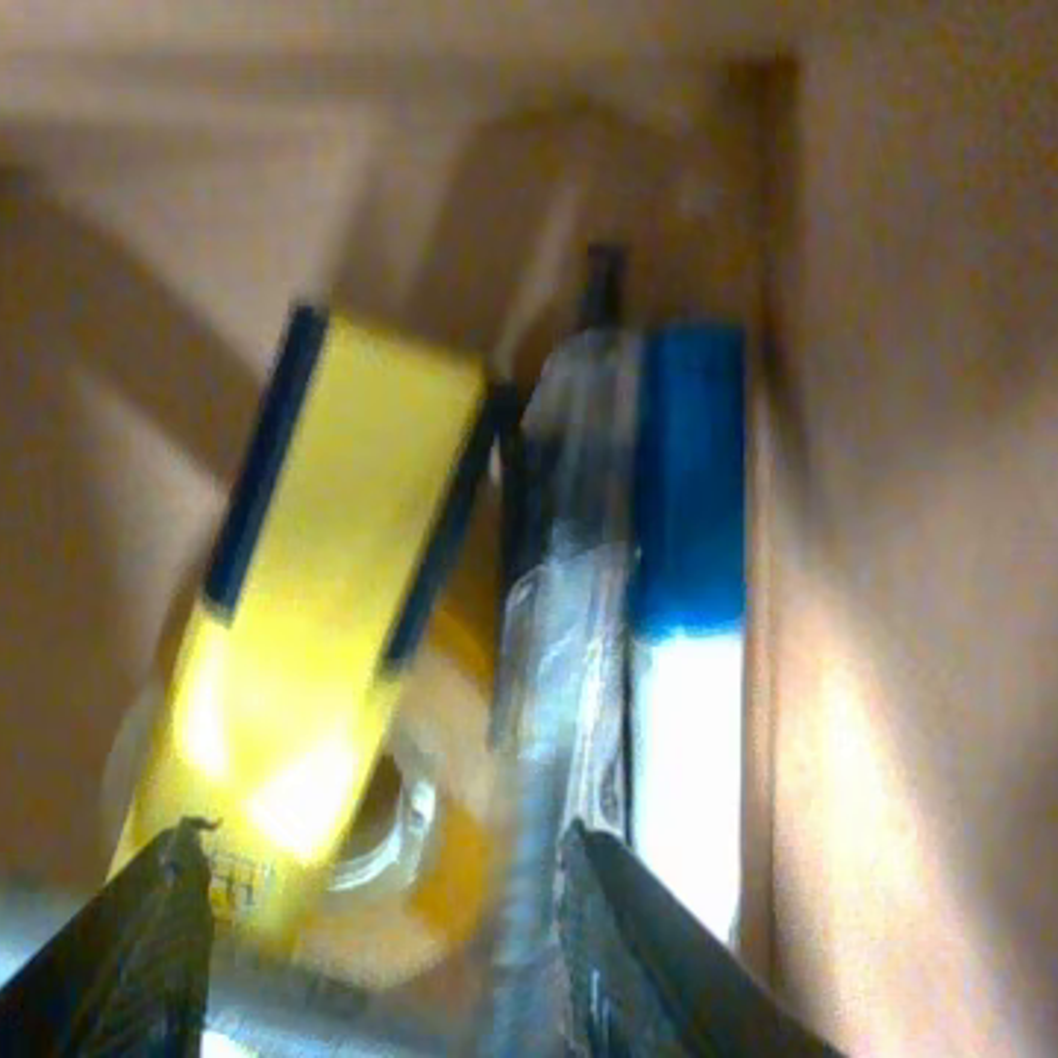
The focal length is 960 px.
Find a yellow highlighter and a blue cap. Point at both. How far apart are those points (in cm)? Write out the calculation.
Yellow highlighter: pixel (371, 445), depth ≈ 9.3 cm
Blue cap: pixel (689, 442), depth ≈ 11.3 cm
Gap in the image plane ≈ 3.7 cm
Depth gap = 11.3 − 9.3 = 2.0 cm
Distance = √(gap in the image plane² + depth gap²) = √(3.7² + 2.0²) = 4.2 cm
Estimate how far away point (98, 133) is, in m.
0.109
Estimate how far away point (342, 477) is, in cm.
9.4
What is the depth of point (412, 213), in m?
0.117
